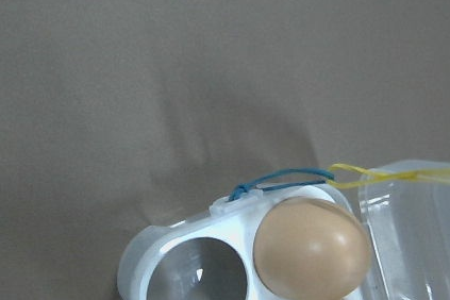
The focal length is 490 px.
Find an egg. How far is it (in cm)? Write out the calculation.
Pixel: (313, 246)
Endpoints: (253, 251), (369, 251)
Apparent size = 369 - 253 = 116 px
Real size ≈ 4.5 cm
Distance = focal length × real size / apparent size = 490 × 4.5 / 116 = 19.0 cm
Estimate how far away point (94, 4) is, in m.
0.209
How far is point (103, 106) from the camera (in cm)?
20.9
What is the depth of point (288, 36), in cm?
25.1
